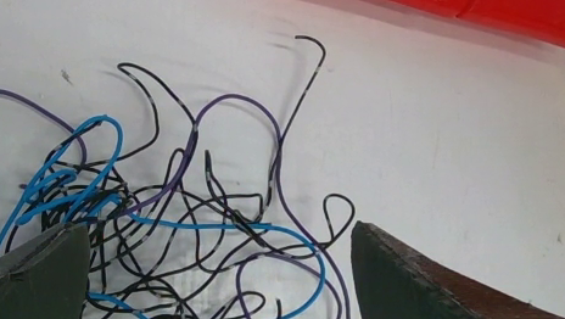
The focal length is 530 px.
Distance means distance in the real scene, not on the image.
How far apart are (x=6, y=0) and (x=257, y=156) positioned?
0.422 feet

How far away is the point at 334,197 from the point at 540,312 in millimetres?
181

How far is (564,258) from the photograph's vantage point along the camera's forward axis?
0.343 metres

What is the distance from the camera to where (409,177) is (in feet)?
0.971

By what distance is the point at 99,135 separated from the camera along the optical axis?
0.218 metres

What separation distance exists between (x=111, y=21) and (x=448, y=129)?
197 millimetres

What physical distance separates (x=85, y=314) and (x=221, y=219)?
71mm

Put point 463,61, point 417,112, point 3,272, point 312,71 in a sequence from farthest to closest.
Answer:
point 463,61
point 417,112
point 312,71
point 3,272

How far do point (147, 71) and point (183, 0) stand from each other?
0.140 ft

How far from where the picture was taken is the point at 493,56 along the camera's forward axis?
348mm

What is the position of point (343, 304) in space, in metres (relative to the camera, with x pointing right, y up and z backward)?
(0.029, -0.071, -0.260)

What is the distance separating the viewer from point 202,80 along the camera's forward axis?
0.807ft

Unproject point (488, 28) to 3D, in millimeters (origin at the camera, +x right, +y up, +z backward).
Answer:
(129, 82, -350)

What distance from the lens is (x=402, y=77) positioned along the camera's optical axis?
1.008 ft

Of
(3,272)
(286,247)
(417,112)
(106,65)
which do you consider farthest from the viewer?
(417,112)

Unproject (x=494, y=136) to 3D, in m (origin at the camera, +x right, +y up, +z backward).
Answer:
(0.127, 0.013, -0.334)

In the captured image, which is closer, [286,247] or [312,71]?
[286,247]

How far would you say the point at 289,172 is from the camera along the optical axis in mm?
259

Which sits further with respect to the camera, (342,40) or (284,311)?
(342,40)

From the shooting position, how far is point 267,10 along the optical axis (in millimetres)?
271

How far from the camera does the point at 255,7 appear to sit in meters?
0.268

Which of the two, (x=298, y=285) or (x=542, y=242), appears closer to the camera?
(x=298, y=285)

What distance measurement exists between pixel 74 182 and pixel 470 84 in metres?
0.239
